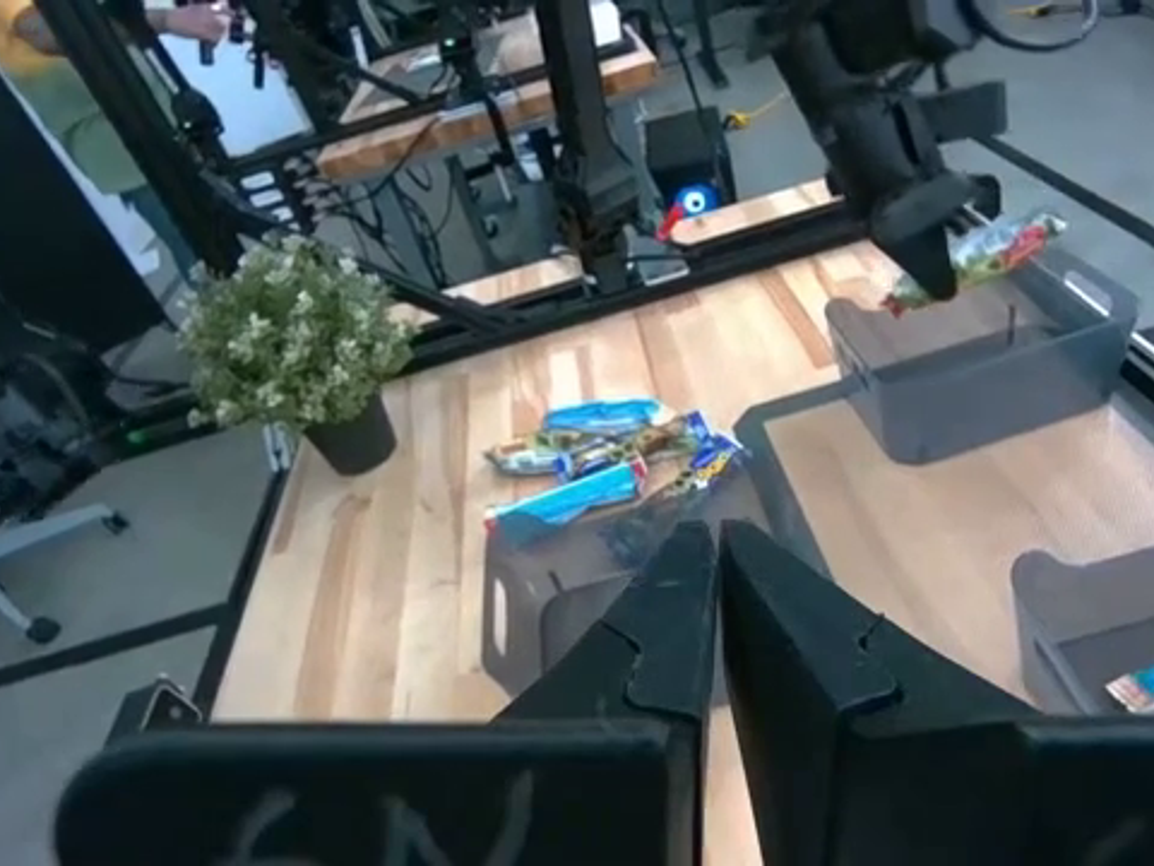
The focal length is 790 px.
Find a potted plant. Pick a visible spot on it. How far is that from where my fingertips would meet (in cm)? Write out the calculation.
Where the fingertips would meet: at (729, 559), depth ≈ 10.9 cm
Potted plant: at (292, 340), depth ≈ 61.2 cm
Ahead = object depth − fingertip depth = 61.2 − 10.9 = 50.3 cm
Right of the fingertips ≈ -29.4 cm
Down from the fingertips ≈ -8.5 cm
Distance = √(ahead² + right² + down²) = √(50.3² + (-29.4)² + (-8.5)²) = 58.9 cm
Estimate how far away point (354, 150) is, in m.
1.68
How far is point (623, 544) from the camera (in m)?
0.57
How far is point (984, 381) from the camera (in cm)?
54.4
